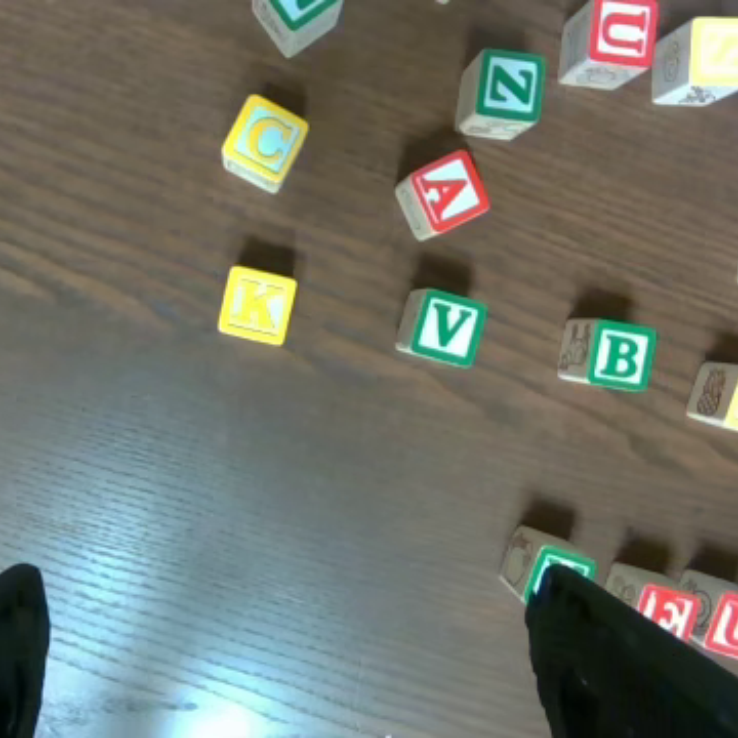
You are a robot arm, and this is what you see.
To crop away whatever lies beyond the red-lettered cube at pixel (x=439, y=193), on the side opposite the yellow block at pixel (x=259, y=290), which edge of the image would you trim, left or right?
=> right
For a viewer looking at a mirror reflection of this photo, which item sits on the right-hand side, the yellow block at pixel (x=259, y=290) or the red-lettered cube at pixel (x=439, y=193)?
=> the yellow block
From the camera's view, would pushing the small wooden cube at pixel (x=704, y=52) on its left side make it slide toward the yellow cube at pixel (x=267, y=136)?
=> no
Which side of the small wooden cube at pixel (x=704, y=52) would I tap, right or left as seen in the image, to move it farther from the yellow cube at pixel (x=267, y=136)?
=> left
